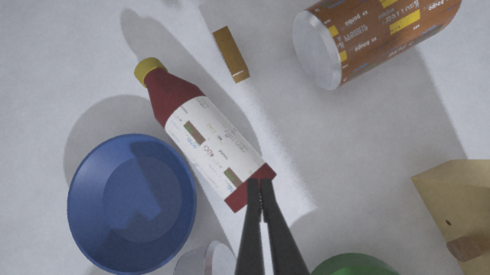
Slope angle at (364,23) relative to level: 15 deg
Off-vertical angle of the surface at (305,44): 0 deg
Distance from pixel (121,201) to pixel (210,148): 13 cm
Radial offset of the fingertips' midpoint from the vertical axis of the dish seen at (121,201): 13 cm
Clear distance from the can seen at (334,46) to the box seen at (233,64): 5 cm
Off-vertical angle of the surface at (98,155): 43 deg
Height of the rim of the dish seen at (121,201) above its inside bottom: 2 cm
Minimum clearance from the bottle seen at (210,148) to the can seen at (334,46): 9 cm
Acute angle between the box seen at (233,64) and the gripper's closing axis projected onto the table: 65 deg
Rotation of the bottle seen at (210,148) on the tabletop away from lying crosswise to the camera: 48 deg
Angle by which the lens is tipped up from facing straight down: 9 deg
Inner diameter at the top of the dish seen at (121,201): 13 cm
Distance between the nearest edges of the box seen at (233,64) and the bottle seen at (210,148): 3 cm
